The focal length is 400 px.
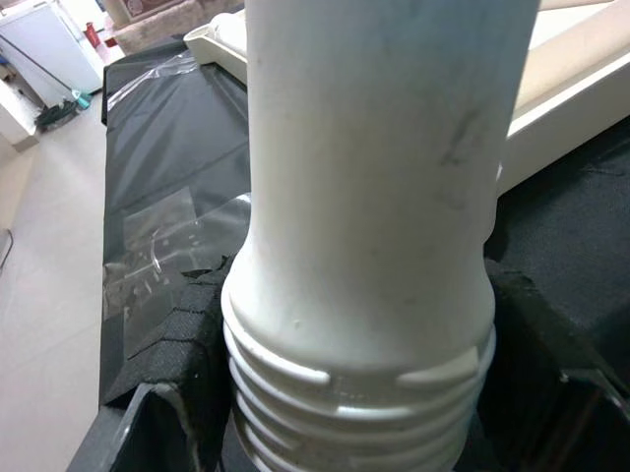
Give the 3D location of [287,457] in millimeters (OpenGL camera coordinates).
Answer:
(-5, -37, -66)

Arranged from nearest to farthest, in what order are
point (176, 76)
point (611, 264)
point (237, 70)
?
1. point (611, 264)
2. point (237, 70)
3. point (176, 76)

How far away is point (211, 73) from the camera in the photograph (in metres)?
0.51

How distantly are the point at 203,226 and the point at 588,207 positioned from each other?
0.22 metres

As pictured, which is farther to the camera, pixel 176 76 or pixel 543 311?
pixel 176 76

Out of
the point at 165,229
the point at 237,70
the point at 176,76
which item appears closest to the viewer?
the point at 165,229

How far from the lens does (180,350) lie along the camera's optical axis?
63 millimetres

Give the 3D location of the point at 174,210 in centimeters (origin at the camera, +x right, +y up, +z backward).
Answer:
(-10.7, 1.9, -29.8)

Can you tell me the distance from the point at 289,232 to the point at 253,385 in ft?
0.08

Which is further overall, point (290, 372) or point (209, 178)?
point (209, 178)

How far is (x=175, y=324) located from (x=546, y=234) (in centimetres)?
17.0

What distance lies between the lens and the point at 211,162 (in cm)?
33.6

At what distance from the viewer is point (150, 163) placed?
372mm

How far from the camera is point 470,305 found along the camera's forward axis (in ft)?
0.20

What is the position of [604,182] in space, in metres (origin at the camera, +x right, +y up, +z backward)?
(0.137, 0.026, -0.191)

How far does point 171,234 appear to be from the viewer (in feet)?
0.91

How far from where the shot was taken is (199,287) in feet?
0.26

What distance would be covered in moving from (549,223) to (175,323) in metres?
0.17

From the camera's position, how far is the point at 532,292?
7.3 centimetres

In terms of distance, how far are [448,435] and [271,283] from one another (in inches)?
1.48

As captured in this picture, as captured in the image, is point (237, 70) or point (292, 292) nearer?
point (292, 292)

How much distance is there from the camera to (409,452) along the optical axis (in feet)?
0.20

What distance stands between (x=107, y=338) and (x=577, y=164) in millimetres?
266
